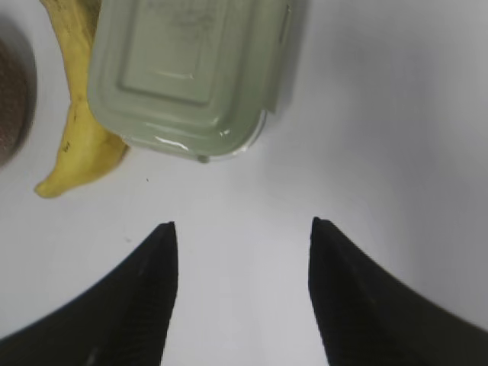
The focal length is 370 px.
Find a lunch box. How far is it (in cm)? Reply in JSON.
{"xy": [191, 69], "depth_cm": 19.3}
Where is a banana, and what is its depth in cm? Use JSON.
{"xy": [77, 130], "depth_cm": 23.7}
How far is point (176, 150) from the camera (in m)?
0.198
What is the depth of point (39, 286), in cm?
29.2
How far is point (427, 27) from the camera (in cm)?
21.4
